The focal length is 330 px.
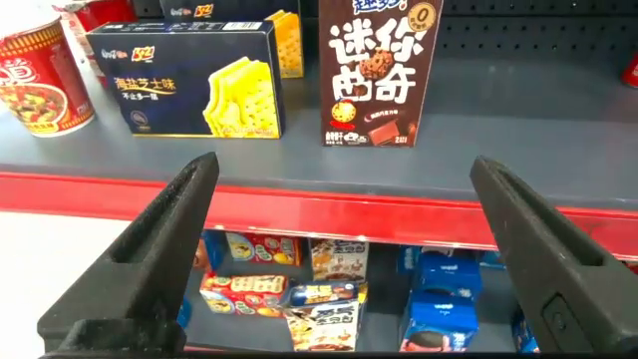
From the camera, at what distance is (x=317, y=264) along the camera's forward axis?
61.1cm

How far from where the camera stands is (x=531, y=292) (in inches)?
3.57

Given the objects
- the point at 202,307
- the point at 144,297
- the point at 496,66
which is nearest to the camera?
the point at 144,297

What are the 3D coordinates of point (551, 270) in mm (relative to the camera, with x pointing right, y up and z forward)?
(57, -21, 82)

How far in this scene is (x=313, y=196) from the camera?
28.2 cm

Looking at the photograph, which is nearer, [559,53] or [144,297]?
[144,297]

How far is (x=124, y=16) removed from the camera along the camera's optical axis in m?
0.390

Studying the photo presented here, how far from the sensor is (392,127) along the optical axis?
0.304 m

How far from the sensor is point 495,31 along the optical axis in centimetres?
45.1

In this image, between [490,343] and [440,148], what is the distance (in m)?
0.425

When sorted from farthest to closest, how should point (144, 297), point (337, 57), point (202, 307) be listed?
1. point (202, 307)
2. point (337, 57)
3. point (144, 297)

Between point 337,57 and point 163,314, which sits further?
point 337,57

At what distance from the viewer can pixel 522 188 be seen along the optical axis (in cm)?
10.1

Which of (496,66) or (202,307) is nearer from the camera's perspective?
(496,66)

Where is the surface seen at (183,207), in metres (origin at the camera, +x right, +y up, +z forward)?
(-0.038, -0.007, 0.096)

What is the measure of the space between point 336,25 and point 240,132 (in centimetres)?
13.8

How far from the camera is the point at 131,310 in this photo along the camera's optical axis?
6.8 cm

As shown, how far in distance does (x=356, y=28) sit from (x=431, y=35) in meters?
0.057

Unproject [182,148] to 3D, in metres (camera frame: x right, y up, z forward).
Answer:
(-0.132, 0.036, 0.325)

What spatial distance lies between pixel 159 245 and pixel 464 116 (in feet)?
1.161

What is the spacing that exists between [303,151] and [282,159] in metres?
0.022

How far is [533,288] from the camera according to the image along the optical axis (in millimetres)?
89

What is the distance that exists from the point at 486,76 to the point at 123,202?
17.60 inches
